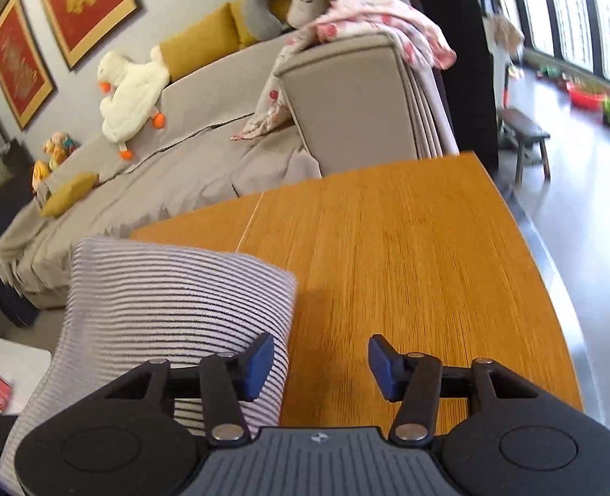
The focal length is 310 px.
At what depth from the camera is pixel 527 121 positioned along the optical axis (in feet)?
3.021

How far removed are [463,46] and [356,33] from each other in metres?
0.548

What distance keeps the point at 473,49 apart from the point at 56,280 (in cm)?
199.5

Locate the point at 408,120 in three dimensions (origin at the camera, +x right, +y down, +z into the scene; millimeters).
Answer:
(195, -249, 541)

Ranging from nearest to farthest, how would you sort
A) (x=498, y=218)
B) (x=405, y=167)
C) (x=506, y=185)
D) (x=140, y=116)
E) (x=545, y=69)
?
(x=498, y=218) < (x=405, y=167) < (x=506, y=185) < (x=140, y=116) < (x=545, y=69)

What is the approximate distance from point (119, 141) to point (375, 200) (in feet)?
4.796

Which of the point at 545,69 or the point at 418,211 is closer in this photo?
the point at 418,211

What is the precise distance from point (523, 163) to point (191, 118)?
4.467 feet

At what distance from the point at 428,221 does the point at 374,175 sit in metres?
0.107

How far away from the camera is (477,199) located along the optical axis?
0.827 ft

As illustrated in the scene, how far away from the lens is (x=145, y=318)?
0.135m

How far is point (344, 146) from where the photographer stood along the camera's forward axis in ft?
1.970

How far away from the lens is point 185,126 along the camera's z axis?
121.0 cm

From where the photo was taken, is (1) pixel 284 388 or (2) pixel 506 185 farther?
(2) pixel 506 185

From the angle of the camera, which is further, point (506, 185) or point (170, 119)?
point (170, 119)

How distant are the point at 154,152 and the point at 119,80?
1.667 feet

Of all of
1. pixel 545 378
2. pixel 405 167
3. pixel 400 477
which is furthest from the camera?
pixel 405 167

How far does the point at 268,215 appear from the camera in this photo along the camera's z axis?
0.349m

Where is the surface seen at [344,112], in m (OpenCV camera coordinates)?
(0.072, -0.260, 0.553)

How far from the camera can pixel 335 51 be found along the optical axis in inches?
19.23

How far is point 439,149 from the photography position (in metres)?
0.612

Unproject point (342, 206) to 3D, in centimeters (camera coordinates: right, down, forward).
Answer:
(3.8, -4.2, 31.3)

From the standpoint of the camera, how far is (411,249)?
23.7 centimetres
